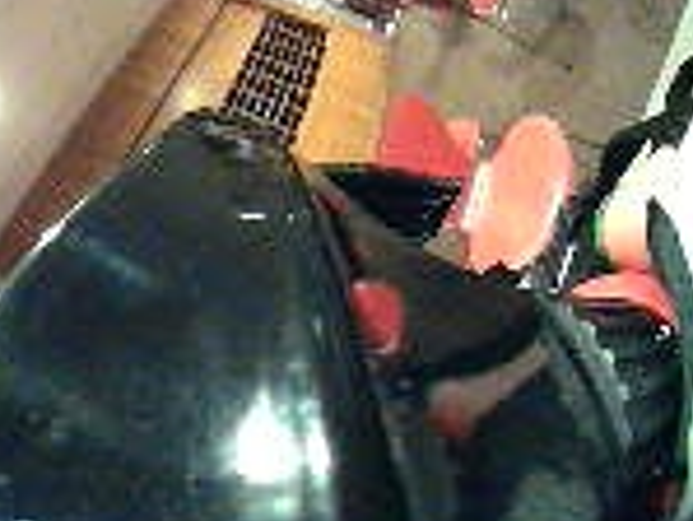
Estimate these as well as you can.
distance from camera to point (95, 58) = 222.5 cm
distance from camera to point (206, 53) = 310.4 cm
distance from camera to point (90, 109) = 253.4 cm
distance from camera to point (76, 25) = 177.1 cm
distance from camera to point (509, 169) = 111.5 cm
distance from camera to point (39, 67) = 164.0 cm
